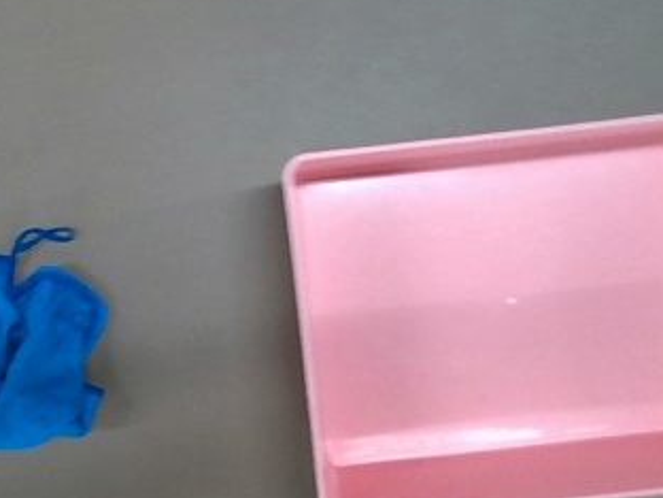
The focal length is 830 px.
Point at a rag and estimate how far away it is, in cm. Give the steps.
Location: (13, 360)
Opposite edges: (3, 450), (20, 234)
Apparent span = √((20 − 3)² + (450 − 234)²) = 217 px
True span ≈ 15.9 cm
Depth = focal length × true span ÷ apparent span = 830 × 15.9 ÷ 217 = 60.8 cm
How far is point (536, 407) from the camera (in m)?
0.620
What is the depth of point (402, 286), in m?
0.606
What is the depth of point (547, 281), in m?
0.604
